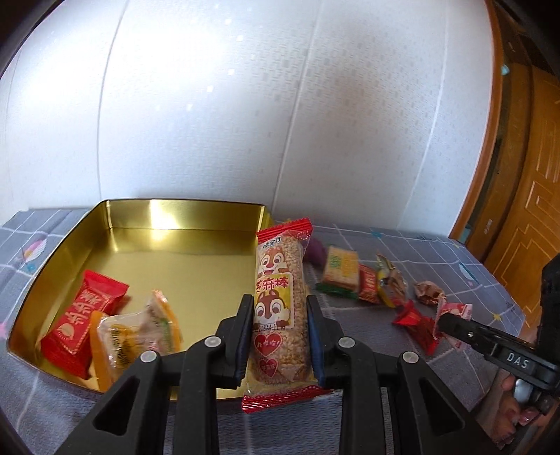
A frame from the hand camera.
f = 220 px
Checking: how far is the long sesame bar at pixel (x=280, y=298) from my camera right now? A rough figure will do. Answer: 104 millimetres
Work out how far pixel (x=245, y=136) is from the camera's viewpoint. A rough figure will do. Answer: 363 millimetres
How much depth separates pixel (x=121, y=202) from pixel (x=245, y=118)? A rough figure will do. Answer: 79 millimetres
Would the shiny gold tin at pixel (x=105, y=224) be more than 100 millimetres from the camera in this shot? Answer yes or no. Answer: yes
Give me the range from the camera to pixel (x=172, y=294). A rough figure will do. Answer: 215 millimetres
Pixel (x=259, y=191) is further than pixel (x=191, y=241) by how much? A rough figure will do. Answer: 131 millimetres
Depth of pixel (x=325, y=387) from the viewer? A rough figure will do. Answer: 67 millimetres
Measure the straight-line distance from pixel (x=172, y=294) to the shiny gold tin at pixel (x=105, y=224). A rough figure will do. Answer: 192 millimetres
